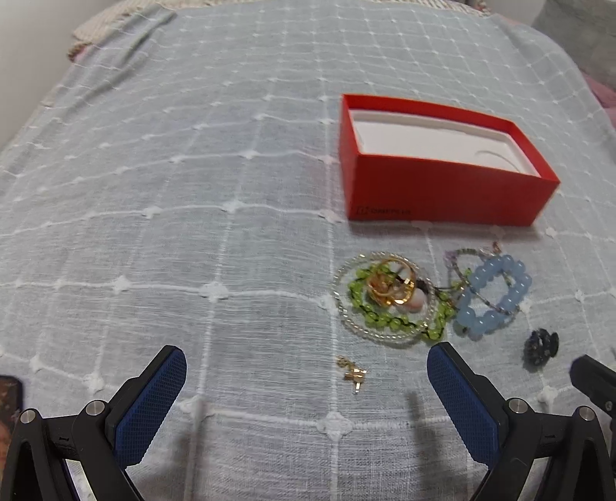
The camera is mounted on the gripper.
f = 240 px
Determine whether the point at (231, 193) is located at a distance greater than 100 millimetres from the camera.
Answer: Yes
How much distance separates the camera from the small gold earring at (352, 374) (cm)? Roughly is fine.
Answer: 14
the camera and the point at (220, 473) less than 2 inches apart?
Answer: No
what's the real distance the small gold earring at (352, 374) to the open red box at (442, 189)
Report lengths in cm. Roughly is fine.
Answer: 14
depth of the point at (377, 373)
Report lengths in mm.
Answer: 136
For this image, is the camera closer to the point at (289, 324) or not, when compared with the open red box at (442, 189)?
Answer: Yes
